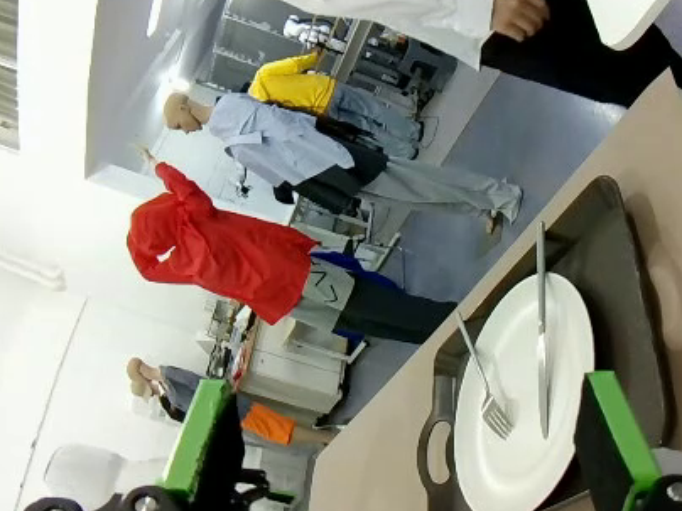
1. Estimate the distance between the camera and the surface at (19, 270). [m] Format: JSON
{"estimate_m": 4.87}
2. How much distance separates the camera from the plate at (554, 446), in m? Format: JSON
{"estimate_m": 0.51}
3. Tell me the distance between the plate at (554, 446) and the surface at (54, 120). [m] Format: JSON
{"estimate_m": 4.83}
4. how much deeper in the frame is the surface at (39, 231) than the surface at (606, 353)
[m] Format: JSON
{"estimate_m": 4.40}
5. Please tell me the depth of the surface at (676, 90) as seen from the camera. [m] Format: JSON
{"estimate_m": 0.50}
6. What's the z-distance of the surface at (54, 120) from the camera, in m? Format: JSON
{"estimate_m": 4.45}
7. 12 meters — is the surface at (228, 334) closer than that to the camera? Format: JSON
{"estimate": true}
